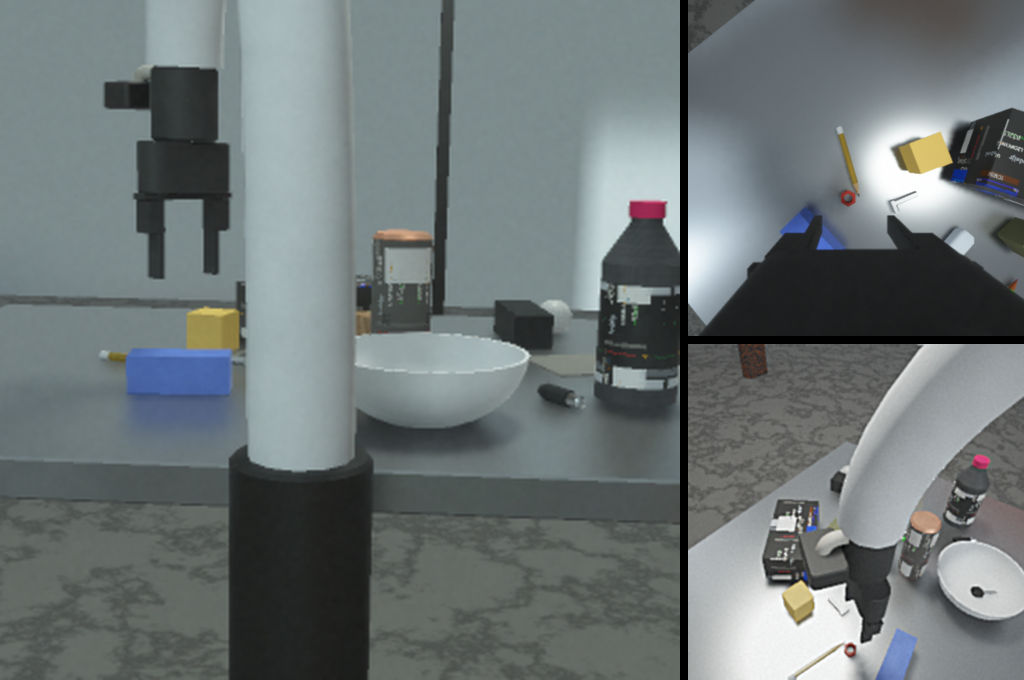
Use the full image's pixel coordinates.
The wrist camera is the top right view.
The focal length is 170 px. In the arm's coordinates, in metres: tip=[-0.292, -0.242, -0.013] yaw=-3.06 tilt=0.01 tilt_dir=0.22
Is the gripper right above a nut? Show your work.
Nut: at (847, 202)
Where the gripper would land: (851, 203)
Offset right in the picture: about -0.006 m
Offset up in the picture: about 0.000 m
Picture right, in the arm's axes = (cos(yaw), sin(yaw)) = (cos(-3.06), sin(-3.06)) = (-0.997, -0.082)
Picture up, in the arm's axes = (-sin(yaw), cos(yaw)) = (0.082, -0.997)
Move = offset right * picture right + offset up * picture up = -0.006 * (-0.997, -0.082) + 0.000 * (0.082, -0.997) = (0.006, 0.000) m
Target = tip + move = (-0.292, -0.242) + (0.006, 0.000) = (-0.286, -0.242) m
Distance to move = sqrt(0.006^2 + 0.000^2) = 0.006 m
Lined up (within 0.02 m)? 0.006 < 0.02, so yes
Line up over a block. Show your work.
Block: at (926, 154)
Where the gripper would land: (851, 203)
Offset right in the picture: about 0.087 m
Offset up in the picture: about 0.064 m
Picture right, in the arm's axes = (cos(yaw), sin(yaw)) = (cos(-3.06), sin(-3.06)) = (-0.997, -0.082)
Picture up, in the arm's axes = (-sin(yaw), cos(yaw)) = (0.082, -0.997)
Move = offset right * picture right + offset up * picture up = 0.087 * (-0.997, -0.082) + 0.064 * (0.082, -0.997) = (-0.081, -0.071) m
Target = tip + move = (-0.292, -0.242) + (-0.081, -0.071) = (-0.373, -0.313) m
Distance to move = sqrt((-0.081)^2 + (-0.071)^2) = 0.108 m
Already lined up (within 0.02 m)? 0.108 >= 0.02, so no
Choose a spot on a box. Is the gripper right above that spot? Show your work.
Box: at (1018, 160)
Where the gripper would land: (851, 203)
Offset right in the picture: about 0.173 m
Offset up in the picture: about 0.057 m
Picture right, in the arm's axes = (cos(yaw), sin(yaw)) = (cos(-3.06), sin(-3.06)) = (-0.997, -0.082)
Picture up, in the arm's axes = (-sin(yaw), cos(yaw)) = (0.082, -0.997)
Move = offset right * picture right + offset up * picture up = 0.173 * (-0.997, -0.082) + 0.057 * (0.082, -0.997) = (-0.168, -0.071) m
Target = tip + move = (-0.292, -0.242) + (-0.168, -0.071) = (-0.460, -0.313) m
Distance to move = sqrt((-0.168)^2 + (-0.071)^2) = 0.182 m
Lined up (within 0.02 m)? 0.182 >= 0.02, so no
